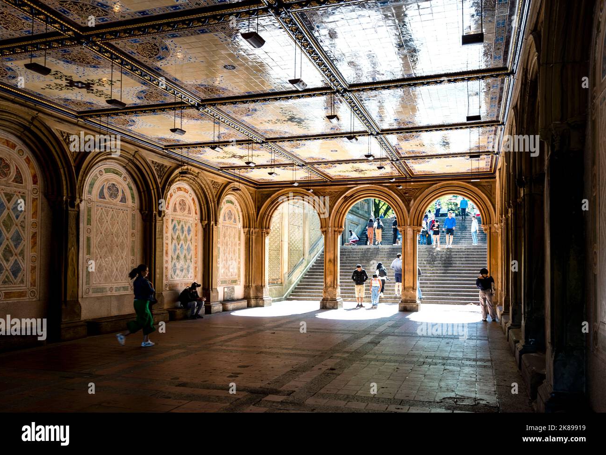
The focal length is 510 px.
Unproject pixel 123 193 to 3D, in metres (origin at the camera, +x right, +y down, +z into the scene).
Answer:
(-4.51, -0.85, 12.71)

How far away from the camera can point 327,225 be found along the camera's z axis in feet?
61.8

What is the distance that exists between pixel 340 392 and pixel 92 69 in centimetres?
626

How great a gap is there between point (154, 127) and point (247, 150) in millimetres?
2781

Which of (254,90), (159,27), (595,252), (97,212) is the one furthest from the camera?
(97,212)

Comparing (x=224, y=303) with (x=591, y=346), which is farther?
(x=224, y=303)

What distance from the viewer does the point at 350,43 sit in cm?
703

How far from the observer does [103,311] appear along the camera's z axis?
11.9m

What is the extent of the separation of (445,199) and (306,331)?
111 feet

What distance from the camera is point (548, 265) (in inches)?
192

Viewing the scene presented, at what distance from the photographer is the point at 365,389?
6.44 meters

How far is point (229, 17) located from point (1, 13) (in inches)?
112

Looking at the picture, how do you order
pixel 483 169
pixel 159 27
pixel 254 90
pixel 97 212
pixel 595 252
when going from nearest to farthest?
pixel 595 252, pixel 159 27, pixel 254 90, pixel 97 212, pixel 483 169

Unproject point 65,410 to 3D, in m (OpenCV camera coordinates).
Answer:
(-2.62, 2.01, 5.57)

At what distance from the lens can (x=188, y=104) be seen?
9.72 m

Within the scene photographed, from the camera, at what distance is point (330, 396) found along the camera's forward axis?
20.1 feet

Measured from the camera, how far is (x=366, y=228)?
32.3 metres

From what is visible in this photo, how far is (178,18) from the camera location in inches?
250

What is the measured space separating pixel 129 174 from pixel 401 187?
9213 millimetres

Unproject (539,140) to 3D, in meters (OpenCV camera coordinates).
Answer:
(3.12, -1.15, 6.69)

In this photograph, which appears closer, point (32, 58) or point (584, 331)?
point (584, 331)

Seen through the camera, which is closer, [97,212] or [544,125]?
[544,125]

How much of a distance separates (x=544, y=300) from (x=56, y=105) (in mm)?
9404
